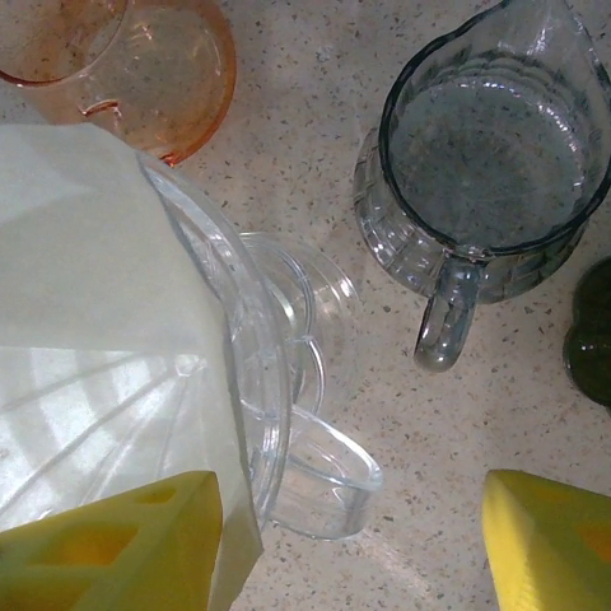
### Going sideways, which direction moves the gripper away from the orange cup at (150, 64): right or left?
Right.

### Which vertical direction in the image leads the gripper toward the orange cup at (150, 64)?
Up.

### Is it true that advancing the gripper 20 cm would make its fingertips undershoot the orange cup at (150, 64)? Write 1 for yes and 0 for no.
1

